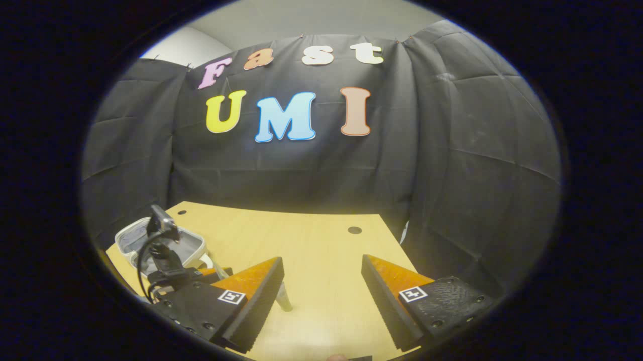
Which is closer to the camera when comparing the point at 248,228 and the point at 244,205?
the point at 248,228

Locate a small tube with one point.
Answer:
[285, 301]

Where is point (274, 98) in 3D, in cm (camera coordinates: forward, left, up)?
(75.8, 27.7, 56.3)

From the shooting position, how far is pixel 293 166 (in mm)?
833

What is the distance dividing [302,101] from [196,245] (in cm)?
90.0

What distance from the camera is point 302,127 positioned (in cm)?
78.5

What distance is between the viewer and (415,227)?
27.61 inches

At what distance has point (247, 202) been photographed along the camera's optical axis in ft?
2.942

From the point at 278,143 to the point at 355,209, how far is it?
59.4 cm

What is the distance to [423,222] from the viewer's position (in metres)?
0.639

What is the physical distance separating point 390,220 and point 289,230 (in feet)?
1.902

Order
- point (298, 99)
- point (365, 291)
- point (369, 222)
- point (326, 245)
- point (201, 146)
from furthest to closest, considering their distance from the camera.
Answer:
point (201, 146)
point (298, 99)
point (369, 222)
point (326, 245)
point (365, 291)

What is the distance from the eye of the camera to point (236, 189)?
0.883 meters

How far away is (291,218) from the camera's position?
2.256 feet

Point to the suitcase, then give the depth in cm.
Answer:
(193, 242), 38.0 cm

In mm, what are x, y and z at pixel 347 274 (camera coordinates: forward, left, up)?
(367, -66, -276)

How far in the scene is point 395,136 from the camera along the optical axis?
2.412ft

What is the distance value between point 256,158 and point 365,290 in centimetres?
85.4

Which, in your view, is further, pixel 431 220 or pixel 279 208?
pixel 279 208
